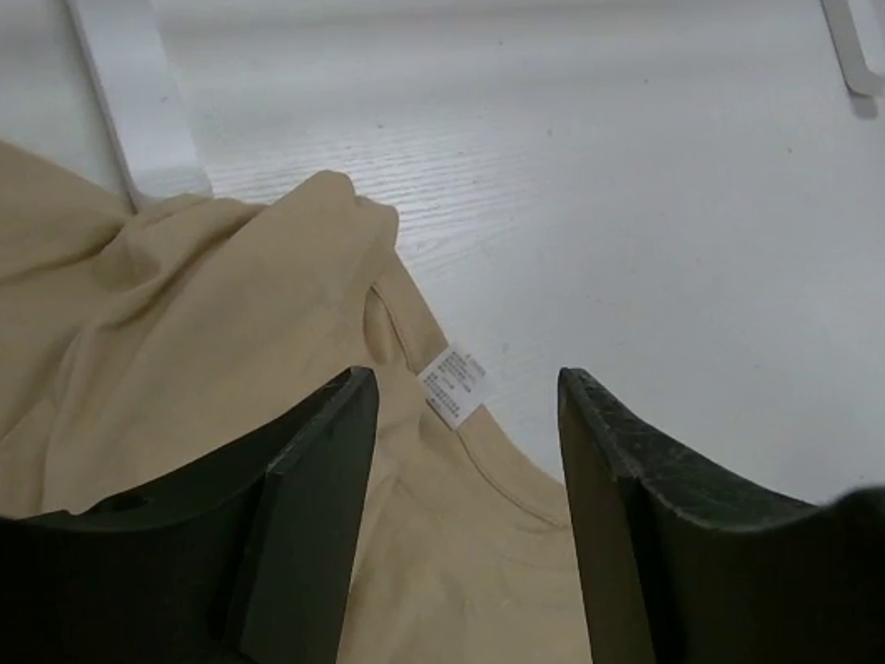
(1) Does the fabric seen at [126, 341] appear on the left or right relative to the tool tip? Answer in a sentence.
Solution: Compared with the jaws, the fabric seen at [126, 341] is off to the left.
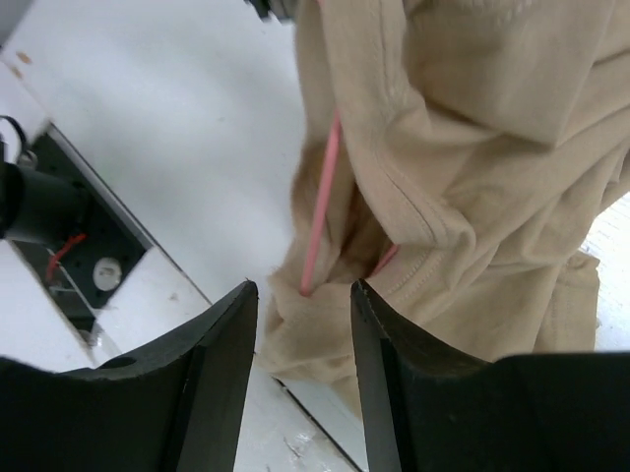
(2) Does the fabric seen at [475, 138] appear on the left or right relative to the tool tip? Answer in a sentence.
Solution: Compared with the jaws, the fabric seen at [475, 138] is off to the right.
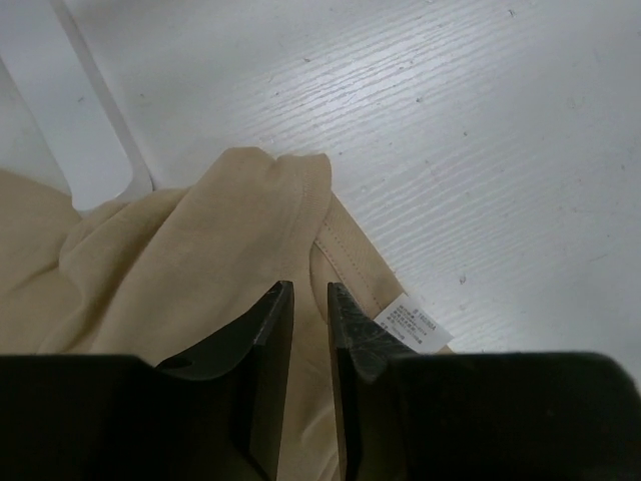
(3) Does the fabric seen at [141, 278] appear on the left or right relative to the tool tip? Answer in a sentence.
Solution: Compared with the jaws, the fabric seen at [141, 278] is off to the left.
